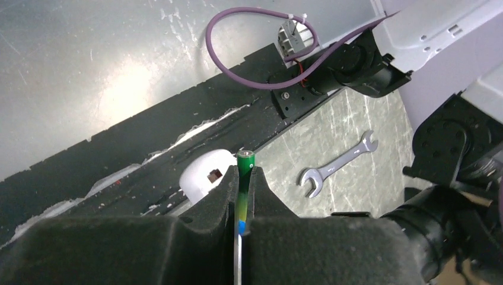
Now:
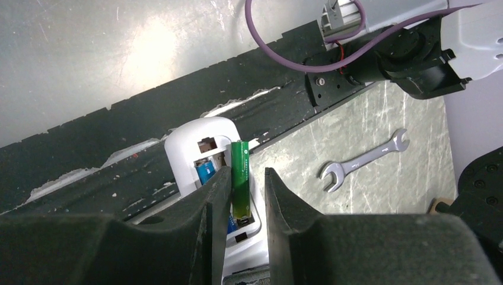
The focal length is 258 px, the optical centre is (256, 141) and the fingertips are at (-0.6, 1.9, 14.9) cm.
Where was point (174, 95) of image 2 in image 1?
[151, 122]
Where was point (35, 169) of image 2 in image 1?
[18, 206]
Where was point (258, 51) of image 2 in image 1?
[224, 76]
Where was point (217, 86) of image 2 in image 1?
[191, 109]
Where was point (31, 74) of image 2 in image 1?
[12, 116]
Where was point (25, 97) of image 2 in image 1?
[6, 138]
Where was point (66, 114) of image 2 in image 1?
[48, 149]
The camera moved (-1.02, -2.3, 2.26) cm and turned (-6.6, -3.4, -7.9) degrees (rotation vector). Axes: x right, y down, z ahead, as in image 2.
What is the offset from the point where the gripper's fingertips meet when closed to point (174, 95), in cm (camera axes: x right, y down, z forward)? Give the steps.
In image 1: (151, 122)
Lens distortion: small
Without the rotation = (151, 122) rotated by (6.6, 3.4, 7.9) degrees = (172, 79)
Shift in y = 79 - 95 = -16 px
Pixels from centre = 79 - 141 = -62 px
Depth = (focal length * move down - pixels from centre * move ahead) / shift = (258 * (-2.3) - (-62) * 2.26) / (-16) = (-593.4 - (-140.12)) / (-16) = -453.28 / (-16) = 28.3 cm
Right of the camera = (x - centre x) * depth / focal length = (174 - 256) * 28.3 / 258 = -9.0 cm
Down from the camera = (y - centre y) * depth / focal length = (95 - 141) * 28.3 / 258 = -5.0 cm
Offset = (right, down, depth) - fingertips = (-9.0, -5.0, 28.3) - (-0.6, 1.9, 14.9) = (-8.4, -6.9, 13.4) cm
Would the fingertips close on that exact spot? no
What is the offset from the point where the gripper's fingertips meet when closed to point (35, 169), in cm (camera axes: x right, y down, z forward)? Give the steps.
In image 1: (18, 206)
Lens distortion: small
Without the rotation = (18, 206) rotated by (6.6, 3.4, 7.9) degrees = (44, 143)
Shift in y = 143 - 169 = -26 px
Pixels from centre = 143 - 141 = 2 px
Depth = (focal length * move down - pixels from centre * move ahead) / shift = (258 * (-2.3) - 2 * 2.26) / (-26) = (-593.4 - 4.52) / (-26) = -597.92 / (-26) = 23.0 cm
Right of the camera: about -20.0 cm
Down from the camera: about 2.5 cm
Offset = (right, down, depth) - fingertips = (-20.0, 2.5, 23.0) - (-0.6, 1.9, 14.9) = (-19.4, 0.6, 8.1) cm
Would the fingertips close on that exact spot? no
